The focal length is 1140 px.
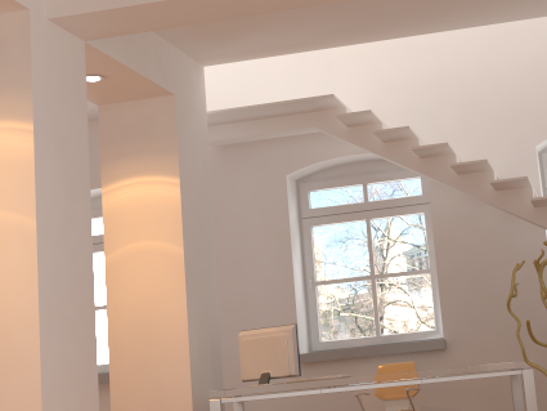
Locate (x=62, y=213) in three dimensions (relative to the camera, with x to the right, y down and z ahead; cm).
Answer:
(-122, 4, 686)

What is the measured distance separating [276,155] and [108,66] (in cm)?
289

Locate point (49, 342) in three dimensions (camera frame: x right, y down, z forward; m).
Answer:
(-1.23, 0.75, 6.55)

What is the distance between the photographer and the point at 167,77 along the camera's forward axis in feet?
28.7

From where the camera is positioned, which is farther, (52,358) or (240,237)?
(240,237)

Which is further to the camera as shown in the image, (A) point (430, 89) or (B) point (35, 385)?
(A) point (430, 89)

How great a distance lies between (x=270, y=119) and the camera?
32.6ft

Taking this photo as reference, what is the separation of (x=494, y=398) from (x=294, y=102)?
3.05 m

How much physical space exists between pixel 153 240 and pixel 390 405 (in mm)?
2441

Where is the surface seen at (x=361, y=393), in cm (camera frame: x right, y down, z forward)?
(72, 153, 942)

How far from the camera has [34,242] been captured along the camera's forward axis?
6534 millimetres

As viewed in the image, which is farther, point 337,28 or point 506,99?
point 506,99

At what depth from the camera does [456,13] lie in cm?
857

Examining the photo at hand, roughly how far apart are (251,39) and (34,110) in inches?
104

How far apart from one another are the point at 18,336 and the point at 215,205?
4.36 meters

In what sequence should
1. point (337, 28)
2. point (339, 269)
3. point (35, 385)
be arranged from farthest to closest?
point (339, 269) → point (337, 28) → point (35, 385)

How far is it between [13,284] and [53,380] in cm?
58

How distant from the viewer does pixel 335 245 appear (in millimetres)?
12482

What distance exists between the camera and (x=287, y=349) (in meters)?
8.34

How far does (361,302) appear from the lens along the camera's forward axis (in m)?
12.3

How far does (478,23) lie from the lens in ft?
29.1

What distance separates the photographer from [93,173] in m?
11.1

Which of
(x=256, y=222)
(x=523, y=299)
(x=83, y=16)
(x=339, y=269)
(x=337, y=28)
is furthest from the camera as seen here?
(x=339, y=269)
